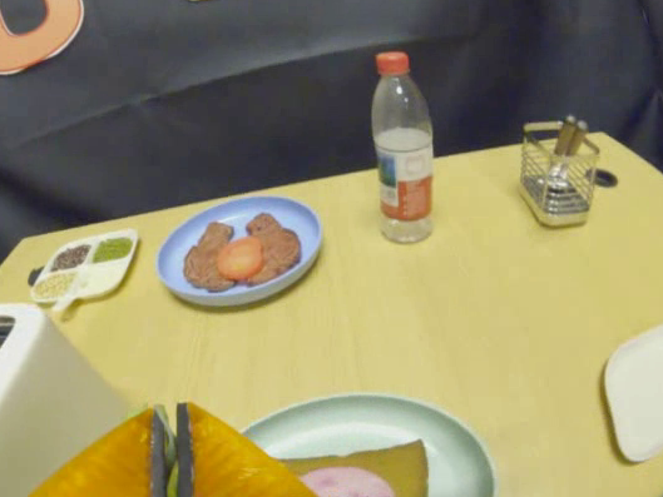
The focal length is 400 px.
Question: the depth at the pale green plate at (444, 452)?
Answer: 251 millimeters

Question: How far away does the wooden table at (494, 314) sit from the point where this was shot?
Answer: 376 millimeters

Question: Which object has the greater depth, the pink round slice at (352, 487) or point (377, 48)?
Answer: Point (377, 48)

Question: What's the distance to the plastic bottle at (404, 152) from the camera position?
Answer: 419 millimeters

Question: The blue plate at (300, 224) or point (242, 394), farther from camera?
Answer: The blue plate at (300, 224)

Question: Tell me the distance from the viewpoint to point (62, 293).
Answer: 451 millimeters

